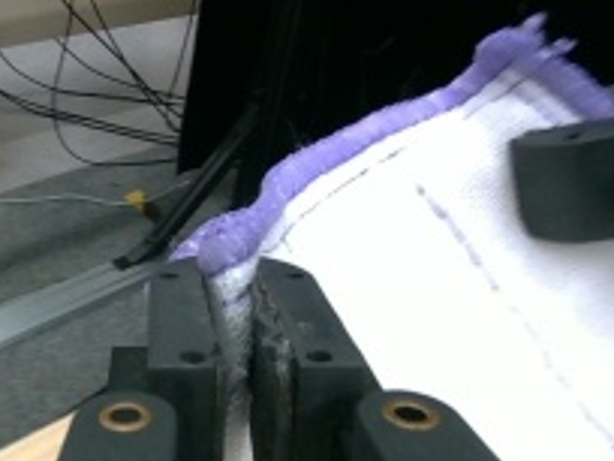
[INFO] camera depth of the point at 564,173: 13.9cm
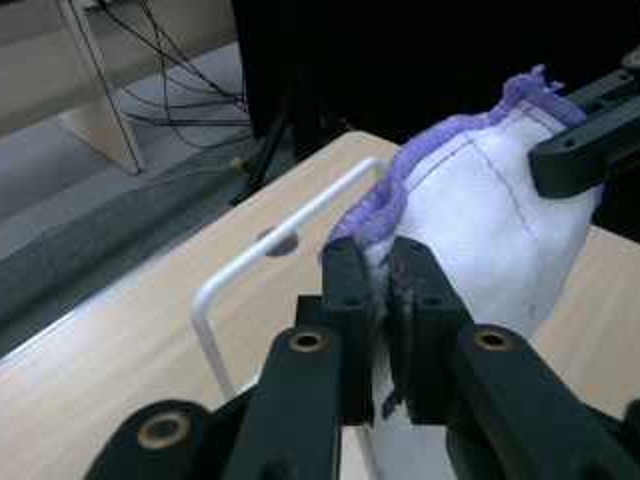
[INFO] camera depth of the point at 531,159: 13.4cm
